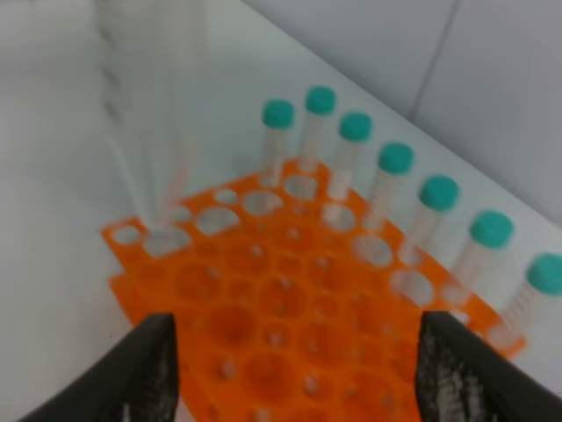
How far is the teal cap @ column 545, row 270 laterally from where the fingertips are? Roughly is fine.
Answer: right: 14 cm
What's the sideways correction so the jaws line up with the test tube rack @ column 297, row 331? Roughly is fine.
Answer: right: 1 cm
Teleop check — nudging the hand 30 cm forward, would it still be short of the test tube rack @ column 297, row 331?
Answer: no
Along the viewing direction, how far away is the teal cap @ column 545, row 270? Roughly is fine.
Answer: approx. 28 cm
